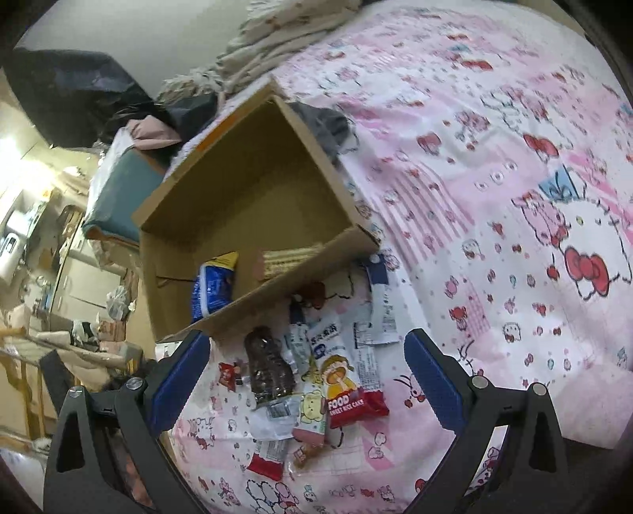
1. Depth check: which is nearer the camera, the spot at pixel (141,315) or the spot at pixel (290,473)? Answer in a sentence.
Of the spot at pixel (141,315) and the spot at pixel (290,473), the one in front from the camera's view is the spot at pixel (290,473).
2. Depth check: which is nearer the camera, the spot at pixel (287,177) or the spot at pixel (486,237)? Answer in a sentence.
Of the spot at pixel (287,177) and the spot at pixel (486,237), the one in front from the camera's view is the spot at pixel (486,237).
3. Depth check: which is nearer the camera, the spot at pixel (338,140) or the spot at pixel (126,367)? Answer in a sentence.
Of the spot at pixel (338,140) and the spot at pixel (126,367), the one in front from the camera's view is the spot at pixel (338,140).
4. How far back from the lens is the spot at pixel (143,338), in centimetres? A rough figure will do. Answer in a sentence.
The distance between the lens and the spot at pixel (143,338) is 151 cm.
